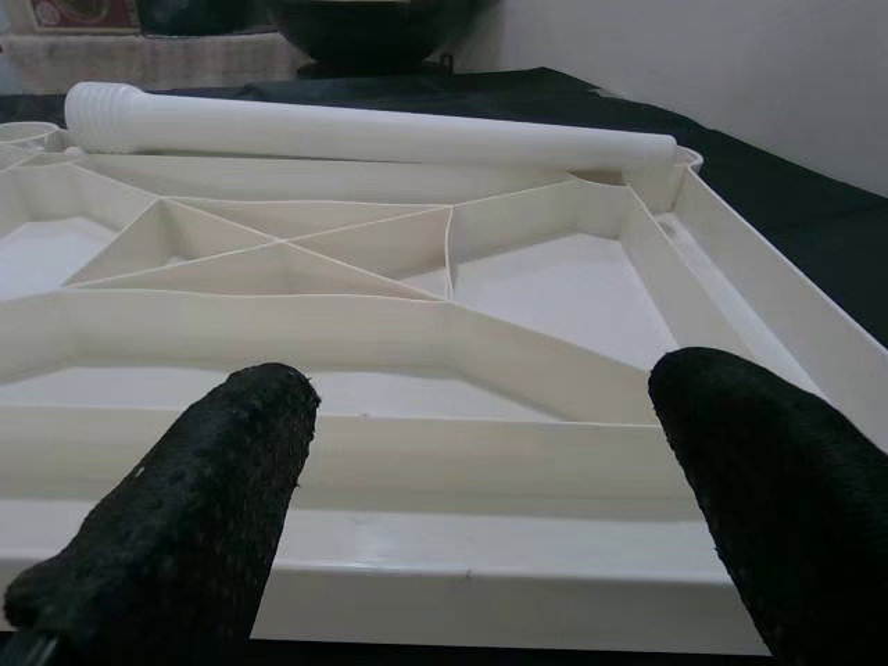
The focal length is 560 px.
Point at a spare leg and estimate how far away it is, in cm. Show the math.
Pixel: (376, 135)
Opposite edges: (65, 116), (676, 144)
Size in pixels = √((676 − 65)² + (144 − 116)²) = 612 px
Real size ≈ 39.5 cm
Distance from the camera = focal length × real size ÷ size in pixels = 560 × 39.5 ÷ 612 = 36.1 cm
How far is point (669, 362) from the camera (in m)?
0.097
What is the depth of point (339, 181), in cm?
35.8
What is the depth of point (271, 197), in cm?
36.7
